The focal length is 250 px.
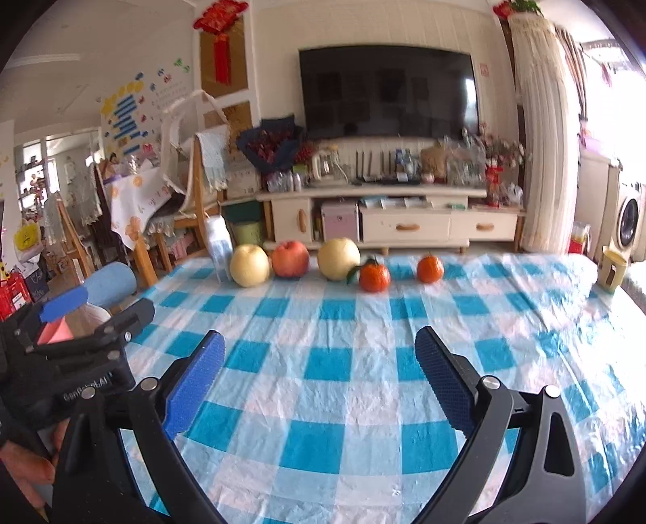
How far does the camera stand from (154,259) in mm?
1552

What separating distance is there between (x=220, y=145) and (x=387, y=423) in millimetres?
1683

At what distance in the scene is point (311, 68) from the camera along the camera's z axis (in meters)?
1.281

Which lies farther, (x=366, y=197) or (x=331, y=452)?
(x=366, y=197)

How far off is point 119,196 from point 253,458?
5.033 feet

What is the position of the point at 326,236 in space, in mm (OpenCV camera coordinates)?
(41, -164, 1489)

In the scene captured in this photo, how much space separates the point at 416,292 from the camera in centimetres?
40.4

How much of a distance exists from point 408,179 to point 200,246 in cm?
174.7

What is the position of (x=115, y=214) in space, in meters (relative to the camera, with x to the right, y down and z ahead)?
(-1.177, -0.281, 1.052)

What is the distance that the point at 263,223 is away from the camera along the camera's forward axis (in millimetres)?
1658

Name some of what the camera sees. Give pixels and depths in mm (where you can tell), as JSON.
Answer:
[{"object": "blue-checked tablecloth", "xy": [334, 387], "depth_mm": 255}, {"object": "yellow cup", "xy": [611, 268]}, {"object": "white plastic bottle", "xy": [219, 246], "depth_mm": 465}]

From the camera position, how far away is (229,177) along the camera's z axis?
1.592 meters

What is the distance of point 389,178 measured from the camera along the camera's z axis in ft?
4.744

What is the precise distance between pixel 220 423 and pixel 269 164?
4.851ft

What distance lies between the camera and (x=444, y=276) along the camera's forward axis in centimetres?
43.5

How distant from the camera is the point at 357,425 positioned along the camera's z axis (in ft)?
0.677

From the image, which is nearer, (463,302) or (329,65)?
(463,302)

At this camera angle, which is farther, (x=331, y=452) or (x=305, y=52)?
(x=305, y=52)
